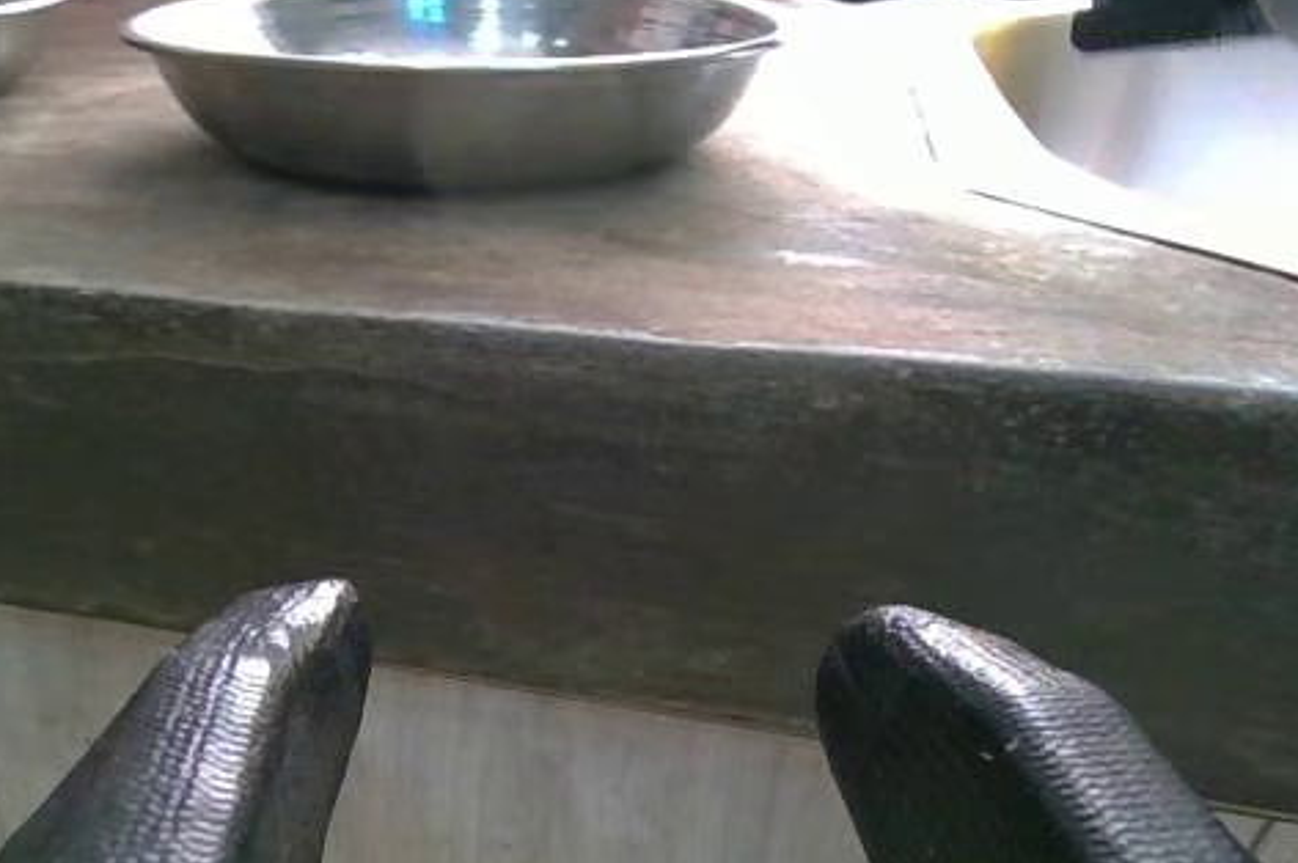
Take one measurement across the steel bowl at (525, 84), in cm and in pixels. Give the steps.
Actual span ~ 13.1 cm
Edges: (176, 96), (748, 77)
Apparent span = sqrt((748 - 176)**2 + (96 - 77)**2) = 572 px
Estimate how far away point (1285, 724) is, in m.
0.19
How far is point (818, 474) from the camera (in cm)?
18.5
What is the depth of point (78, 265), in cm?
21.5
